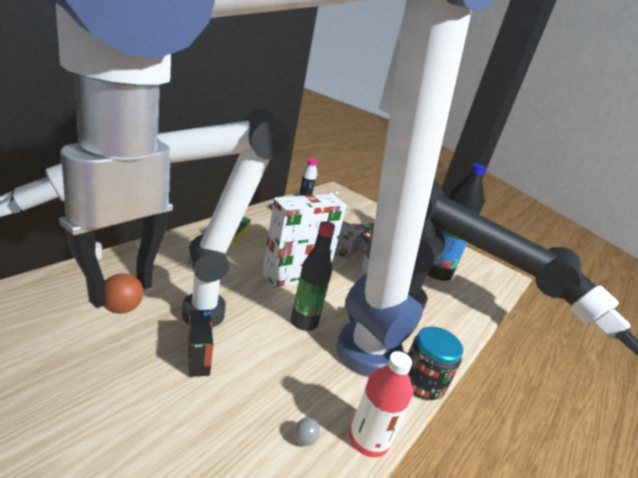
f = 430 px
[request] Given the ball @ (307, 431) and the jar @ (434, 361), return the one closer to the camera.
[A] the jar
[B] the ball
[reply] [B]
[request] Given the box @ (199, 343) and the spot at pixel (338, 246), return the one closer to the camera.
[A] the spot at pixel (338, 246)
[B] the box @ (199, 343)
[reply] [B]
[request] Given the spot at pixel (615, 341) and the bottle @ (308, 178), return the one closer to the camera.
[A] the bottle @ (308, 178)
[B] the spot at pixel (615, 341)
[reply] [A]
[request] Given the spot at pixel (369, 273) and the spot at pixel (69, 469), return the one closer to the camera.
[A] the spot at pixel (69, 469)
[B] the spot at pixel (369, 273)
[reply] [A]
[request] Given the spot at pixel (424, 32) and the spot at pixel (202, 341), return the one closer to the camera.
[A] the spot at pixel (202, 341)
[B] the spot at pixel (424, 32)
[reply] [B]
